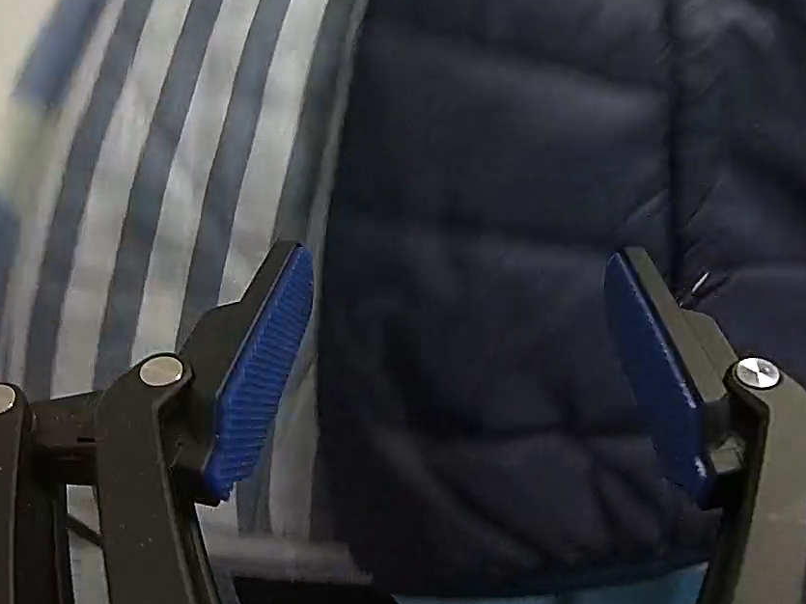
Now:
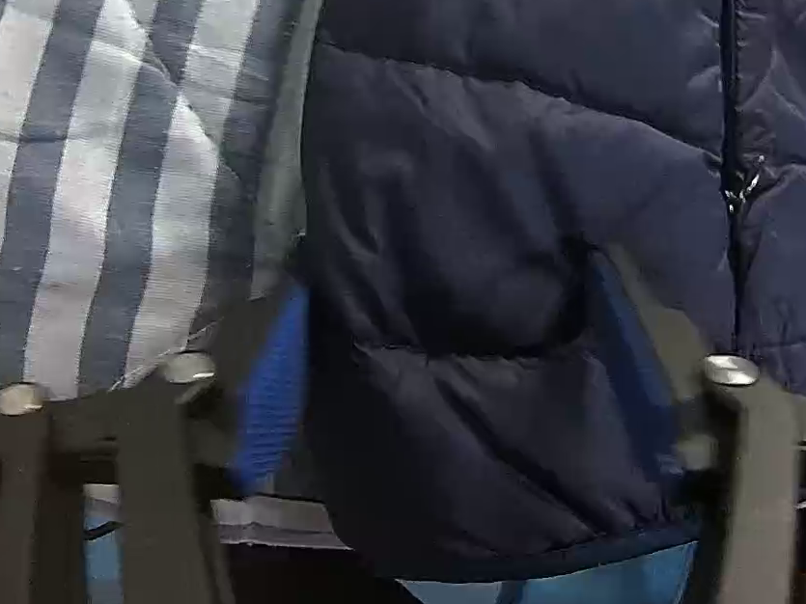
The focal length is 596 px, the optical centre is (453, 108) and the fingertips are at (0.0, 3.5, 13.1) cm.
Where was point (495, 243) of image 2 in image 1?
[474, 358]
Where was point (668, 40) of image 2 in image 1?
[618, 176]
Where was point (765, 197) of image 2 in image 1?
[710, 299]
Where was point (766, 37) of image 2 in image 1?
[712, 158]
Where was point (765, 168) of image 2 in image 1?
[710, 276]
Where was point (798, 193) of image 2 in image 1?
[743, 293]
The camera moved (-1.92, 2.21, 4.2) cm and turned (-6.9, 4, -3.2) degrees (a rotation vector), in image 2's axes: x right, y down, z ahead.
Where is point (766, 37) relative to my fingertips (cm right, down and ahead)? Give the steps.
Same point in image 1: (712, 158)
Lens distortion: too large to triangulate
Depth ≈ 15.6 cm
Right of the camera ≈ 9.2 cm
Down from the camera ≈ -2.1 cm
From the fingertips = (right, down, depth) - fingertips = (9.2, -2.1, 15.6) - (0.0, 3.5, 13.1) = (9.2, -5.6, 2.5) cm
Between the fingers? no
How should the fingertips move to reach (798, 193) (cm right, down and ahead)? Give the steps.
Same point in image 1: (743, 293)
Lens distortion: too large to triangulate
Depth ≈ 14.7 cm
Right of the camera ≈ 9.8 cm
Down from the camera ≈ 2.4 cm
From the fingertips = (right, down, depth) - fingertips = (9.8, 2.4, 14.7) - (0.0, 3.5, 13.1) = (9.8, -1.1, 1.6) cm
Between the fingers? no
